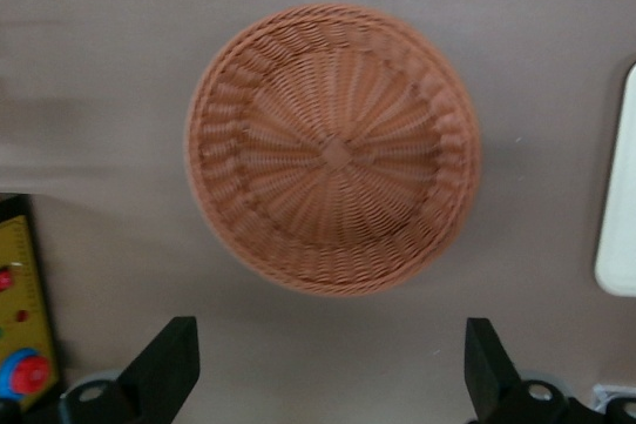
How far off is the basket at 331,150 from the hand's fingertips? 33.8 cm
